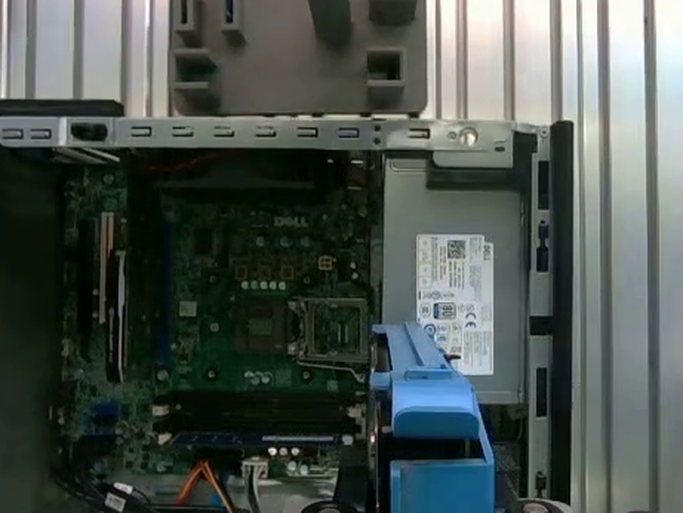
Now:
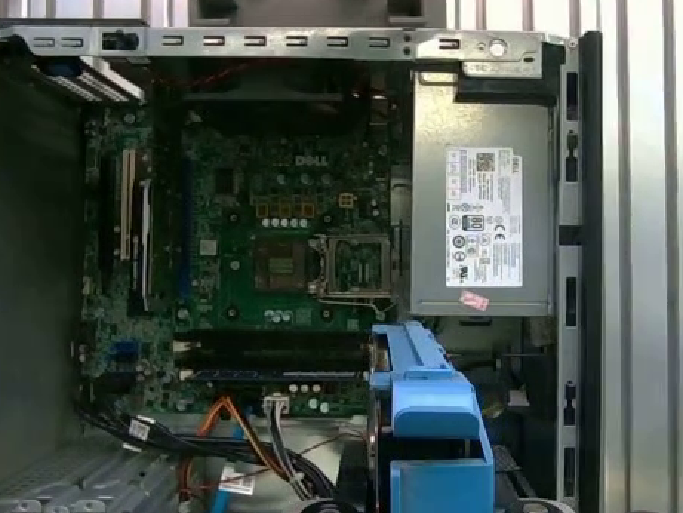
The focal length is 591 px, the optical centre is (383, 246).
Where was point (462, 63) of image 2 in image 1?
[433, 152]
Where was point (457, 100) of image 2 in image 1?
[428, 186]
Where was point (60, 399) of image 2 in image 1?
[37, 465]
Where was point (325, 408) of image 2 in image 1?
[304, 470]
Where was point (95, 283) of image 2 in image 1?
[74, 345]
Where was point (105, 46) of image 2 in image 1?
[74, 136]
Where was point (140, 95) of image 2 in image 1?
[117, 160]
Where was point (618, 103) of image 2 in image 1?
[600, 160]
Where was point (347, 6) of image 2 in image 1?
[327, 67]
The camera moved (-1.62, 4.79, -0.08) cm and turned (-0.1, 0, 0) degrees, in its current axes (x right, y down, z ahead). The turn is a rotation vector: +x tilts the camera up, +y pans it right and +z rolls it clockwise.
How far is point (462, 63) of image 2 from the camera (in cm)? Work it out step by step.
In image 1: (433, 152)
Lens distortion: small
With the camera's turn undone = (433, 152) rotated by (0.1, 0, 0) degrees = (433, 151)
Parallax in y = 151 - 63 = 88 px
Pixels from centre = 151 - 246 = -95 px
Depth = (focal length * move down - pixels from centre * move ahead) / parallax = (591 * 4.79 - (-95) * (-0.08)) / 88 = (2830.89 - 7.6) / 88 = 2823.29 / 88 = 32.1 cm
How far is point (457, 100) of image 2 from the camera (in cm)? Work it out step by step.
In image 1: (428, 186)
Lens distortion: small
With the camera's turn undone = (428, 186) rotated by (0.1, 0, 0) degrees = (428, 185)
Parallax in y = 185 - 100 = 85 px
Pixels from centre = 185 - 246 = -61 px
Depth = (focal length * move down - pixels from centre * move ahead) / parallax = (591 * 4.79 - (-61) * (-0.08)) / 85 = (2830.89 - 4.88) / 85 = 2826.01 / 85 = 33.2 cm
